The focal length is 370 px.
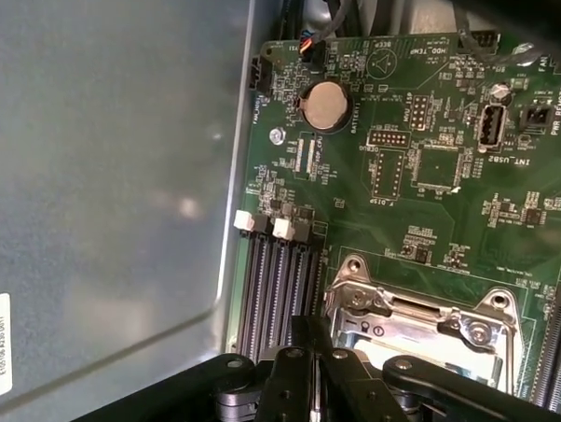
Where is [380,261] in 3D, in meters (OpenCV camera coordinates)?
(0.042, 0.021, 0.154)

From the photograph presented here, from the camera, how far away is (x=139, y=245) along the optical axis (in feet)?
0.45

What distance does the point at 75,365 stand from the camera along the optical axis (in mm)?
121

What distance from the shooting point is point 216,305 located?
7.33 inches

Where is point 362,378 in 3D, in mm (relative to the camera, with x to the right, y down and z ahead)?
(22, 44, 96)

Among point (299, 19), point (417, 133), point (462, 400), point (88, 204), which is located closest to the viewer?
point (462, 400)

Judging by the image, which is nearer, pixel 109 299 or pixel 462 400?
pixel 462 400

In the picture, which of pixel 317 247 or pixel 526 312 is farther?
pixel 317 247

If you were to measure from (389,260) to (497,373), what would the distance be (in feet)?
0.18

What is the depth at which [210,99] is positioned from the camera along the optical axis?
0.16m

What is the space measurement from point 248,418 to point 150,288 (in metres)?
0.07

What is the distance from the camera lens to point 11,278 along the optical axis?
0.327 feet

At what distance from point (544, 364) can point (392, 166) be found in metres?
0.09

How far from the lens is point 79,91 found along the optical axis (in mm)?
108

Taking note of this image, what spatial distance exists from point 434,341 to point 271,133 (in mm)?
112

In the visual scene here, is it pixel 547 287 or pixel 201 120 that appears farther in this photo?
pixel 201 120

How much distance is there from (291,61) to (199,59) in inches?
1.70

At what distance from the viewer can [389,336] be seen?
0.15 metres

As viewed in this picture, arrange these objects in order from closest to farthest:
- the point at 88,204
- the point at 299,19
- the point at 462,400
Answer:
the point at 462,400 → the point at 88,204 → the point at 299,19

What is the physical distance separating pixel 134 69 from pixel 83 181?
0.04 meters

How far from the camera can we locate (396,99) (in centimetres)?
14.8

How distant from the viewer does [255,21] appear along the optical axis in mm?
172

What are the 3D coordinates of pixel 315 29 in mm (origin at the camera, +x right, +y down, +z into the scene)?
(17, -88, 179)
